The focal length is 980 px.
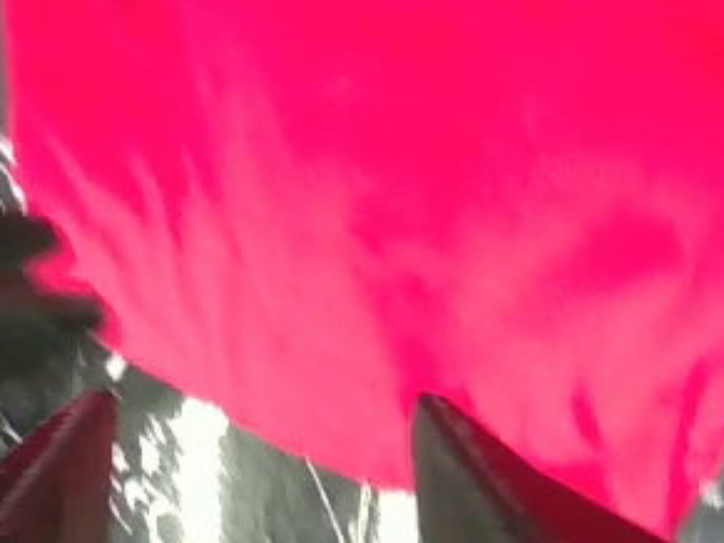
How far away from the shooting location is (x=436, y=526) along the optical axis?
0.405ft

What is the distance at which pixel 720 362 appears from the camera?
0.227 m

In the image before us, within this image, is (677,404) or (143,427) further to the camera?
(143,427)

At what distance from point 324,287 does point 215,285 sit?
0.127 ft

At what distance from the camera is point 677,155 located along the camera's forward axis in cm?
20.7

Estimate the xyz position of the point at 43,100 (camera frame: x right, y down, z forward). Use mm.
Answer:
(-95, -51, 283)

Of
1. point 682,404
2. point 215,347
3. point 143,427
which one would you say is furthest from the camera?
point 143,427

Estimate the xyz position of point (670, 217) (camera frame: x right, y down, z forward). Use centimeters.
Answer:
(6.5, -1.1, 21.3)

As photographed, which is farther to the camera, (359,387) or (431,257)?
(359,387)

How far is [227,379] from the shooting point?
29.5 centimetres

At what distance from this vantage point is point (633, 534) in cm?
9.3

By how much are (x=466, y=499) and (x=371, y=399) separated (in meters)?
0.165

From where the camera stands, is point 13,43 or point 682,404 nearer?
point 682,404

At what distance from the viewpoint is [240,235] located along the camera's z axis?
26.5cm

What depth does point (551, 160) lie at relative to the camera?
0.715ft

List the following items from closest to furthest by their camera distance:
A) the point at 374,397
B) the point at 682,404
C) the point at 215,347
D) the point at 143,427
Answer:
the point at 682,404 → the point at 374,397 → the point at 215,347 → the point at 143,427

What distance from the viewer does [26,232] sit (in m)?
0.236

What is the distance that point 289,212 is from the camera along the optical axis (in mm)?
254

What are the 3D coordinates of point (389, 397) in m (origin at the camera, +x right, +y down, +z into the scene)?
(0.007, 0.034, 0.264)

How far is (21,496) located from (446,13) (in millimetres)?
153

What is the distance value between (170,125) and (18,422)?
183 mm

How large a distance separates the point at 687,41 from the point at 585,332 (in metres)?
0.070

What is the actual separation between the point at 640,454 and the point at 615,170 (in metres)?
0.074
